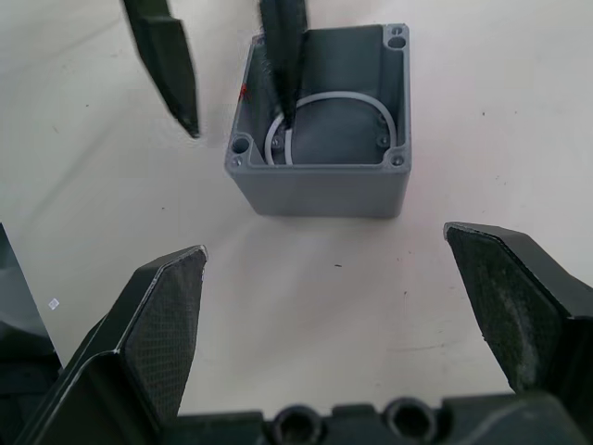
Distance of the surface at <269, 162> from the lens?
A) 0.167 m B) 0.088 m
Answer:
A) 0.167 m
What's the distance from my viewpoint to the surface at <384, 148>?
A) 0.635 m B) 0.168 m C) 0.326 m D) 1.234 m
Answer:
B) 0.168 m
At what distance from the camera does the surface at <38, 300> appear?
A) 0.169 m B) 0.304 m C) 0.544 m D) 0.094 m
Answer:
A) 0.169 m
Quick one: depth of the surface at <361, 28>?
A) 0.309 m B) 0.219 m C) 0.110 m D) 0.156 m
Answer:
D) 0.156 m
Determine whether the surface at <577, 158> or the surface at <145, 387> is closer to the camera.
A) the surface at <145, 387> B) the surface at <577, 158>
Answer:
A) the surface at <145, 387>
What's the distance from my viewpoint to the surface at <298, 41>?
A) 0.149 m B) 0.082 m C) 0.273 m D) 0.498 m
Answer:
A) 0.149 m
If you stretched a string from the surface at <269, 162> straight to the surface at <361, 28>, how long would it be?
A) 0.223 m B) 0.126 m C) 0.071 m D) 0.040 m
Answer:
C) 0.071 m
